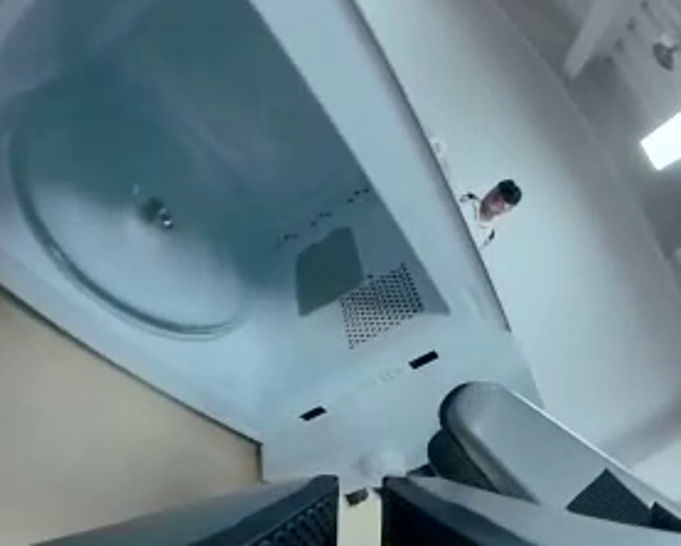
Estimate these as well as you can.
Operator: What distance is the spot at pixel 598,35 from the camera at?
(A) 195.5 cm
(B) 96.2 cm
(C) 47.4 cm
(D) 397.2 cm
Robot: A
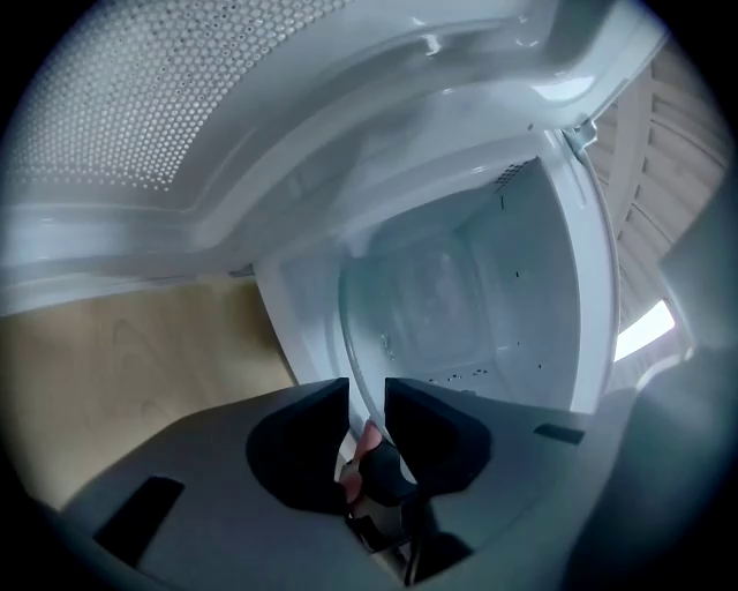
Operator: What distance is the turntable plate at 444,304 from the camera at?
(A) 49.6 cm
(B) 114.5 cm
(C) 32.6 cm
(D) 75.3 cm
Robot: C
